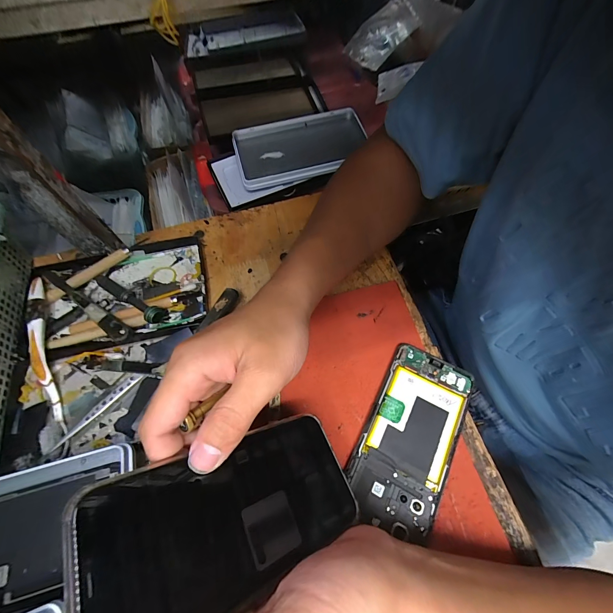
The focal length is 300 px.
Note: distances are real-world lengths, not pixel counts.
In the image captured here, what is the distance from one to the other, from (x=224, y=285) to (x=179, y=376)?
0.172m

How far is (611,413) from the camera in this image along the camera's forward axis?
0.868 feet

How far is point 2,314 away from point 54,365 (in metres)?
0.063

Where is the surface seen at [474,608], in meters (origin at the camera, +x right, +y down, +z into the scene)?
(0.084, 0.151, 0.155)

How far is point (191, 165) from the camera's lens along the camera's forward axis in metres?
0.510

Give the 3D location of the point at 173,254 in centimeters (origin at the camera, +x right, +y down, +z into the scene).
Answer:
(-15.1, -5.9, 34.6)

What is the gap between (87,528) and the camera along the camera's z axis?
139mm

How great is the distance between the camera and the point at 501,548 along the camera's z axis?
0.231 m

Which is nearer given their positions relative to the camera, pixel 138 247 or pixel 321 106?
pixel 138 247

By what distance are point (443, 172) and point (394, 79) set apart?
29.2 cm

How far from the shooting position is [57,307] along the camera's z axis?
0.317 metres

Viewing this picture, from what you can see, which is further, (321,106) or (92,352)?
(321,106)

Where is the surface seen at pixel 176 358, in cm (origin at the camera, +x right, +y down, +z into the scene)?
(-7.6, 3.0, 17.8)

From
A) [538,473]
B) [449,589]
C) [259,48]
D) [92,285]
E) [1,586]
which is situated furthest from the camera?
[259,48]

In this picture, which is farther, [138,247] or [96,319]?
[138,247]

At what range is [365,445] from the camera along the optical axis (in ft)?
0.844

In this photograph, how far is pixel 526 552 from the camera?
0.233 metres

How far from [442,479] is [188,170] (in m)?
0.550

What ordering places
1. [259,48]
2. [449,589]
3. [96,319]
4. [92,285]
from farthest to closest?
[259,48], [92,285], [96,319], [449,589]

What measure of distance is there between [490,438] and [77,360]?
0.487 meters

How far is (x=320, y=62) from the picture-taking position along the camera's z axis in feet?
1.647

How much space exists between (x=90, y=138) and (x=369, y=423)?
2.135 feet

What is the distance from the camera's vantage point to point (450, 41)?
22.8cm
